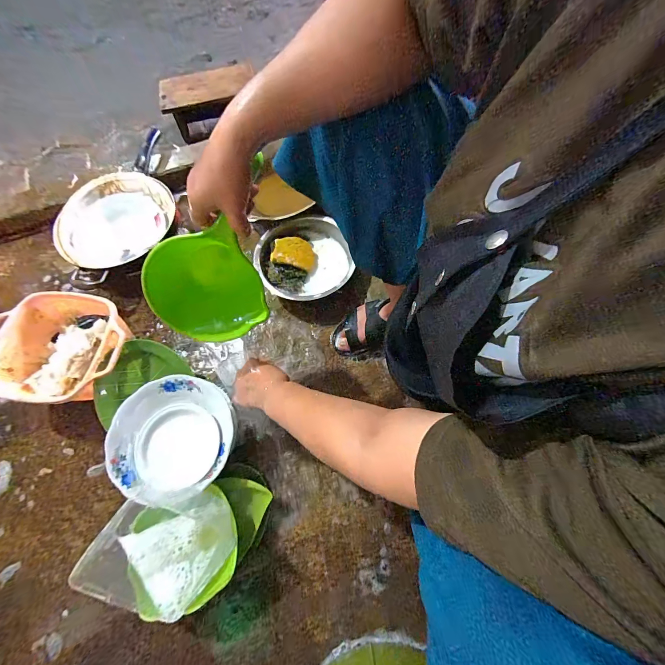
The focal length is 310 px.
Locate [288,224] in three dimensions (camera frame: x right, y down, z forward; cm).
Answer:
(-11.4, -28.2, 79.6)

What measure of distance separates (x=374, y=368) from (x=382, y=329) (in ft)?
0.32

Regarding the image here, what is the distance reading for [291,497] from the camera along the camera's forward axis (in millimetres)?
581

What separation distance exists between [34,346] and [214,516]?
544 mm

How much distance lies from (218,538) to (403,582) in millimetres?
324

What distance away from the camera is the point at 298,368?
693 mm

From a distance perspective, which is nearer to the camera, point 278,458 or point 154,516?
point 154,516

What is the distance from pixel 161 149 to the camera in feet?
3.27

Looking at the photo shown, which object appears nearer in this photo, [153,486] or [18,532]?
[153,486]

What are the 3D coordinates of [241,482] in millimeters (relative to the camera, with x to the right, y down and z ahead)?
(-165, 273, 555)

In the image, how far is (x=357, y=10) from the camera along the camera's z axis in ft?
0.85

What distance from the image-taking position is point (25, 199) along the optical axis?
33.84 inches

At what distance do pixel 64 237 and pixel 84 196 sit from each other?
0.12 metres

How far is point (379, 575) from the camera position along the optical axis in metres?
0.54

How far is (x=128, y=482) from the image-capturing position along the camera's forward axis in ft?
1.65

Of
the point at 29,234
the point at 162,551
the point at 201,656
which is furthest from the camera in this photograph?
the point at 29,234

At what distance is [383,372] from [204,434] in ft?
1.24

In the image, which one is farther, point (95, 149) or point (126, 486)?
point (95, 149)

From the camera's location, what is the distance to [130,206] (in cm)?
80.2

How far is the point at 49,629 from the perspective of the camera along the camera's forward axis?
1.726 ft

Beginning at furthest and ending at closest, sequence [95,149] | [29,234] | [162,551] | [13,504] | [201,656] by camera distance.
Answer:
[95,149]
[29,234]
[13,504]
[201,656]
[162,551]

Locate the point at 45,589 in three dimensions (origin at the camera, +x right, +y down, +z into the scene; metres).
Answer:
(-0.516, 0.462, 0.549)

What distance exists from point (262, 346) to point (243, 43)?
4.732 ft
